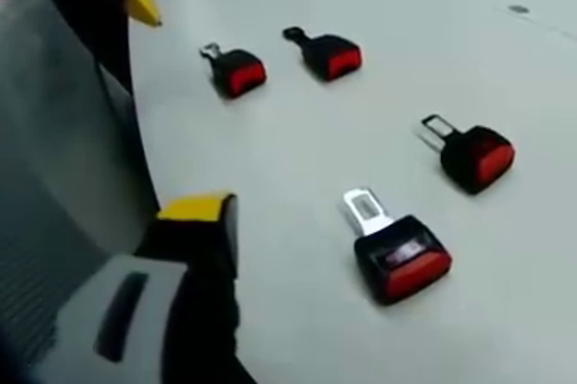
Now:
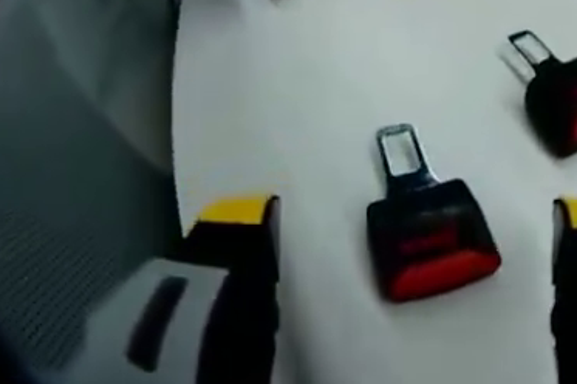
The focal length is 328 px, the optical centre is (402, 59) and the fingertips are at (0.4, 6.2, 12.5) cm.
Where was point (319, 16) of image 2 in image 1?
[269, 116]
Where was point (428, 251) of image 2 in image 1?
[403, 262]
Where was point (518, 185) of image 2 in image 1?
[447, 216]
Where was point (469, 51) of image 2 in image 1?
[391, 134]
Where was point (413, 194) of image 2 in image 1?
[382, 229]
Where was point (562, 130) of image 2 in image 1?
[470, 177]
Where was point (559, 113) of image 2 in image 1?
[466, 166]
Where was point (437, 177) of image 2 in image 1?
[394, 217]
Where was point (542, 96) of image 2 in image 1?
[452, 157]
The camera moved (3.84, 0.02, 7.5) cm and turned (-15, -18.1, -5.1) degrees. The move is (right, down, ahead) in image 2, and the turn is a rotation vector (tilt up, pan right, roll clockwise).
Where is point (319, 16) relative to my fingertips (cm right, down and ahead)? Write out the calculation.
Match in image 1: (269, 116)
Lens distortion: too large to triangulate
Depth ≈ 26.7 cm
Right of the camera ≈ -7.0 cm
Down from the camera ≈ -3.6 cm
From the fingertips = (right, down, depth) - fingertips = (-7.0, -3.6, 26.7) - (0.4, 6.2, 12.5) = (-7.4, -9.8, 14.2) cm
Between the fingers? no
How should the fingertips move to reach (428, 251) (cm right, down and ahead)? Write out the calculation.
Match in image 1: (403, 262)
Lens distortion: too large to triangulate
Depth ≈ 11.0 cm
Right of the camera ≈ 1.0 cm
Down from the camera ≈ 7.4 cm
From the fingertips = (right, down, depth) - fingertips = (1.0, 7.4, 11.0) - (0.4, 6.2, 12.5) = (0.6, 1.2, -1.5) cm
Between the fingers? maybe
